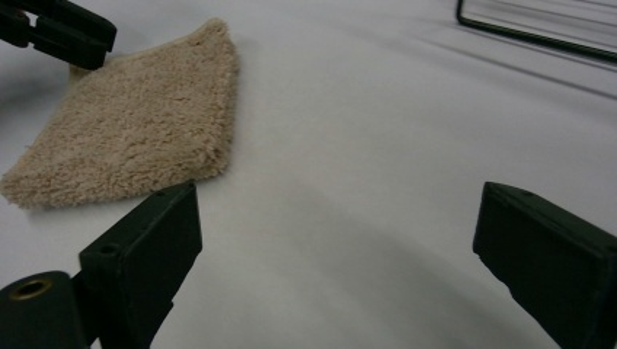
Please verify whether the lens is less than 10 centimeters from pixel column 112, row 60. No
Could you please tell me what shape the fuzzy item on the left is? It is roughly a four-sided shape, like a square seen at an angle.
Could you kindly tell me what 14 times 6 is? 84
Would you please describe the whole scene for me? A fuzzy tan piece of fabric lies on a pale, smooth surface, with a dark object touching its far edge. Part of a black wire rack or frame shows in the upper right corner. The two dark jaws of a gripper are visible at the lower left and right.
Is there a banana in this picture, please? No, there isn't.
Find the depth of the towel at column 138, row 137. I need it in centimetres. Roughly 18.4 centimeters
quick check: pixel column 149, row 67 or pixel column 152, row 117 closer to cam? Pixel column 152, row 117
